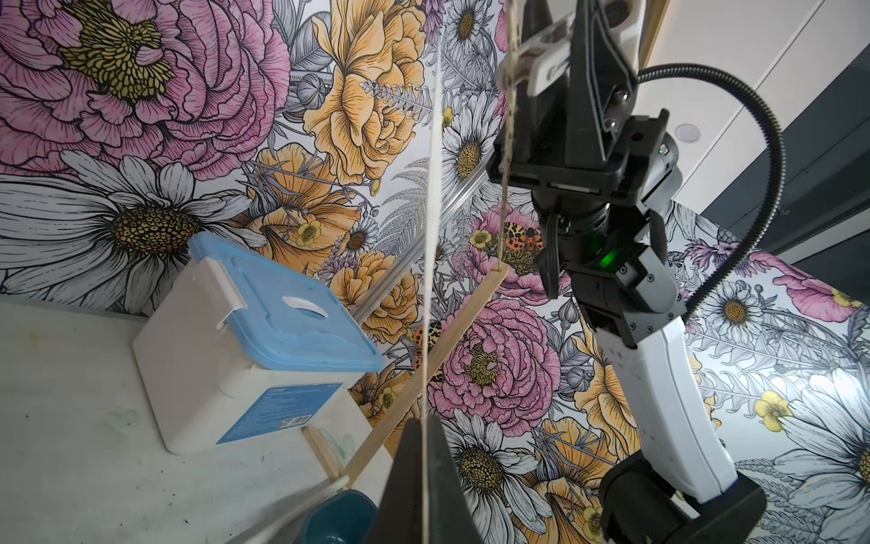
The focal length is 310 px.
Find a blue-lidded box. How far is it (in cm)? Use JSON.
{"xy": [249, 346], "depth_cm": 33.1}
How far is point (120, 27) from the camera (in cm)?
32.7
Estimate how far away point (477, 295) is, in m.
0.535
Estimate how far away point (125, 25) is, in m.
0.328
